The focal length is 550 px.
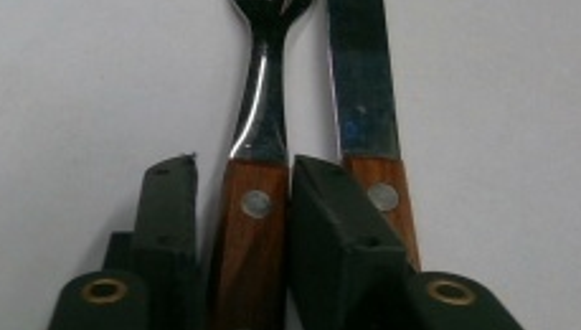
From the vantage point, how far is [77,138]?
0.12m

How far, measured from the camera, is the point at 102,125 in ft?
0.39

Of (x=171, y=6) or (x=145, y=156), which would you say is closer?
(x=145, y=156)

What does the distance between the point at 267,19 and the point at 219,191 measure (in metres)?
0.06

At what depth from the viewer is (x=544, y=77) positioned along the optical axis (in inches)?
5.75

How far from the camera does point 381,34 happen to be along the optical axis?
14.1 cm

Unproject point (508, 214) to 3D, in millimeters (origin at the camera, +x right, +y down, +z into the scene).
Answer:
(45, 10, 125)

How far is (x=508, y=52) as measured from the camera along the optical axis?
14.9cm

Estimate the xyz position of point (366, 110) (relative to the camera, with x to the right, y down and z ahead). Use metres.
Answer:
(0.016, -0.012, 0.127)

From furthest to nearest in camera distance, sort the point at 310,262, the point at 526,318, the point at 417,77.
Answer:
1. the point at 417,77
2. the point at 526,318
3. the point at 310,262

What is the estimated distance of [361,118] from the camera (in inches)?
4.95

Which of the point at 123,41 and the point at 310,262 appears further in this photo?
the point at 123,41

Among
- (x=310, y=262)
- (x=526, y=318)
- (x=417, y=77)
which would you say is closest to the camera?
(x=310, y=262)

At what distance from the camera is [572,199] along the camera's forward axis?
5.08 inches

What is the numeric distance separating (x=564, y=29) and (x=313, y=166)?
0.10 meters

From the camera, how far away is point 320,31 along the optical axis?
143 millimetres

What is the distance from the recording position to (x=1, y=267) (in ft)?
0.33

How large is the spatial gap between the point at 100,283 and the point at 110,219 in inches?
1.82

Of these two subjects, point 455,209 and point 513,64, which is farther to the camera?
point 513,64

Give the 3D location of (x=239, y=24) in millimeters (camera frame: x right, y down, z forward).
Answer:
(-13, -36, 141)

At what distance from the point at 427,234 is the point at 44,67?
0.10 metres

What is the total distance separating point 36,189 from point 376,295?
0.07 m

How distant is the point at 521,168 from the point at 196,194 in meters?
0.07
